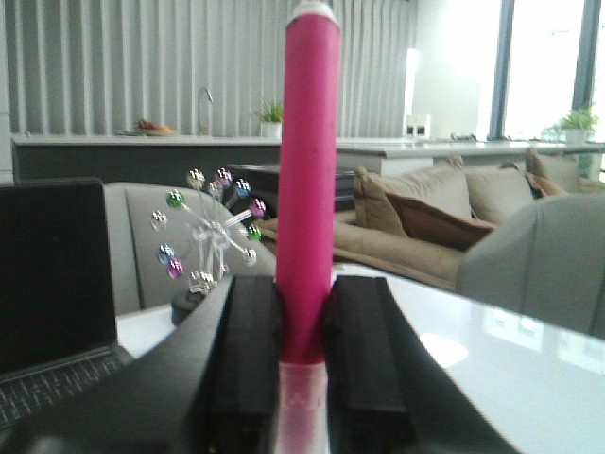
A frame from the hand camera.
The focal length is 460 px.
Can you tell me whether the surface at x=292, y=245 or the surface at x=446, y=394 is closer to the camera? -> The surface at x=446, y=394
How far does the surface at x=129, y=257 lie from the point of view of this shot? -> 0.858 meters
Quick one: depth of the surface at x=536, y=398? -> 0.497 meters
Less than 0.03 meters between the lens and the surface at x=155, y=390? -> No
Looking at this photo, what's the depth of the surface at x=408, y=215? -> 1.500 meters
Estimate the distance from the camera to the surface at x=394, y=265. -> 1.330 meters
